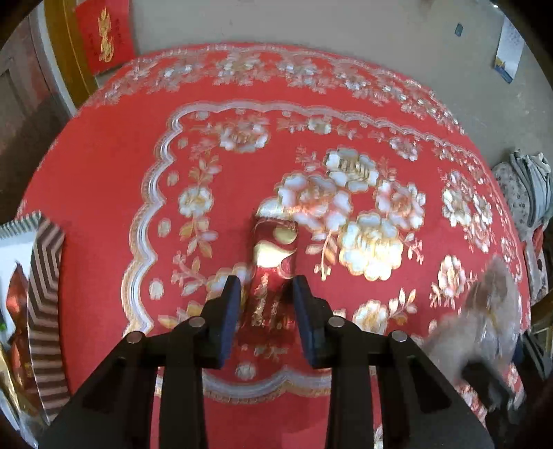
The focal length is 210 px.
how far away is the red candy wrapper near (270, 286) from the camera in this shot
About 0.120 m.

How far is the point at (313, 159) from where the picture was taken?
About 0.187 m.

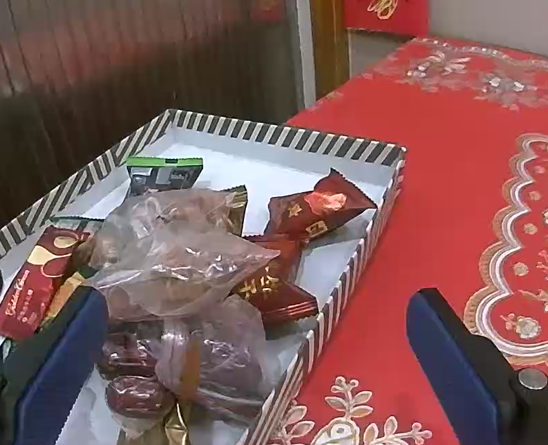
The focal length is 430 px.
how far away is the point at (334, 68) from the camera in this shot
About 0.807 m.

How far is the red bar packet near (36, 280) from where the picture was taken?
About 0.226 m.

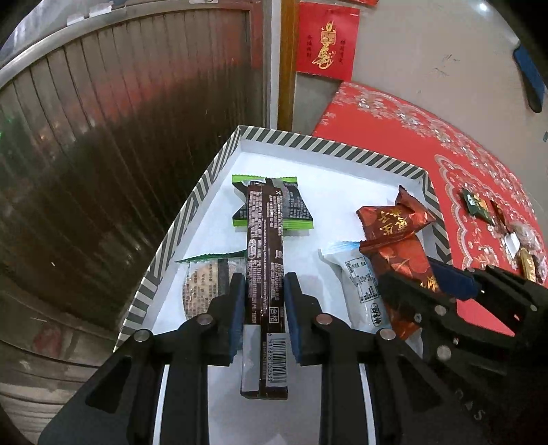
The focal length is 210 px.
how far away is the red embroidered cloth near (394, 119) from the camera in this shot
About 0.348 m.

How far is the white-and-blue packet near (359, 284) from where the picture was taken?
About 0.129 m.

